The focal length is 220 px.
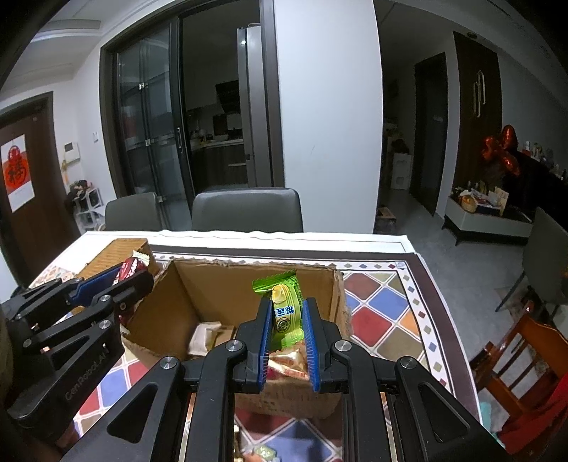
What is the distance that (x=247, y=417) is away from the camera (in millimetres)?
226

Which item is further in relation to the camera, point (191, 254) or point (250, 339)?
point (191, 254)

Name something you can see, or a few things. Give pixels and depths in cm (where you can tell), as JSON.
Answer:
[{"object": "green snack packet", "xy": [284, 309], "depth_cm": 11.5}, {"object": "wooden chair", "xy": [525, 359]}]

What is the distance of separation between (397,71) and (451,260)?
3.06m

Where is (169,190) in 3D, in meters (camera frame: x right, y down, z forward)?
(-0.974, -0.450, 1.591)

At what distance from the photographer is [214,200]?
2.251ft

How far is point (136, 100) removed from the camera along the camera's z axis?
1.16 m

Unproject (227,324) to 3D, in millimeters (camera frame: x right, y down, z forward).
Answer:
(-103, 136, 346)

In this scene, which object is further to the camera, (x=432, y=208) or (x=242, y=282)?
(x=432, y=208)

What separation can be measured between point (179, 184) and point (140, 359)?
5.450 ft

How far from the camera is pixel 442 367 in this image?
0.25 m

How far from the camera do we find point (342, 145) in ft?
3.79

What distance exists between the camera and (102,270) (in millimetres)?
366

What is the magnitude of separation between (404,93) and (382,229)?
263.2 centimetres

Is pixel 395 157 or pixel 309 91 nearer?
pixel 309 91

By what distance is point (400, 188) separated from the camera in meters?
3.12

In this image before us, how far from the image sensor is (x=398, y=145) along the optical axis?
2.93 meters

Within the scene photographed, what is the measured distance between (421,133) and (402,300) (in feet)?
10.44
